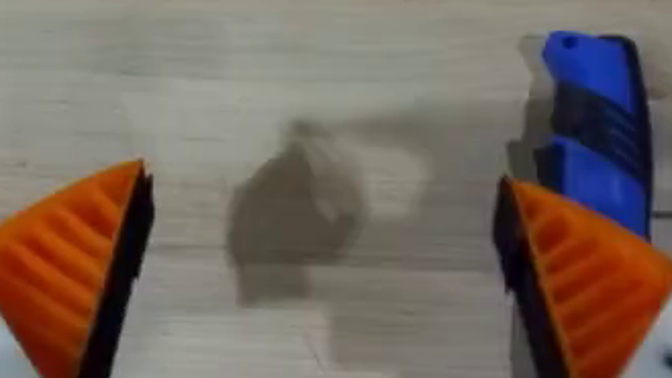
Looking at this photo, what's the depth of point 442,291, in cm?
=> Close to 38.6 centimetres.
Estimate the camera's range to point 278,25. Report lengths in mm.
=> Somewhere near 381 millimetres.
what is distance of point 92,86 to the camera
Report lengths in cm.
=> 38.1 centimetres, roughly.
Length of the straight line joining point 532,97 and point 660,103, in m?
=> About 0.066 metres.
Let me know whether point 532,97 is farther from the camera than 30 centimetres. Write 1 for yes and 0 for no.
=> 1
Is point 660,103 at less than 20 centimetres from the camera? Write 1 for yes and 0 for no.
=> 0
